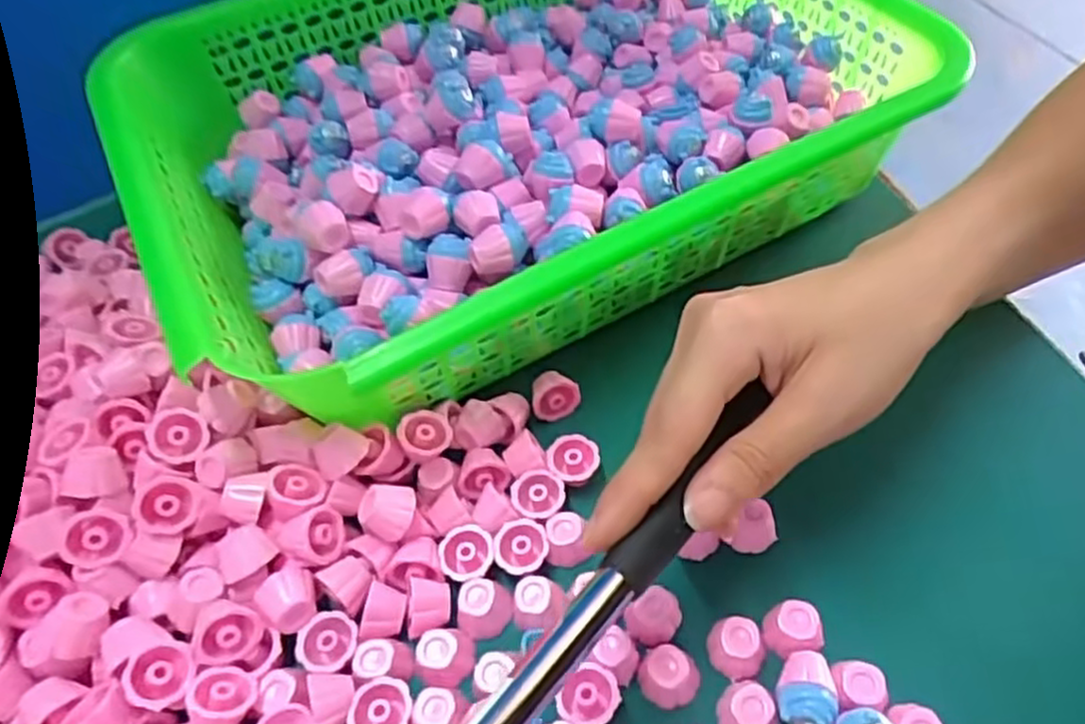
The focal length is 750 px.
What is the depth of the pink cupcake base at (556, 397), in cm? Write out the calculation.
Opposite edges: (553, 370), (553, 422)
Actual size ≈ 2.2 cm
Size in pixels = 422 - 370 = 52 px
Distance from the camera = focal length × actual size / size in pixels = 750 × 2.2 / 52 = 31.7 cm
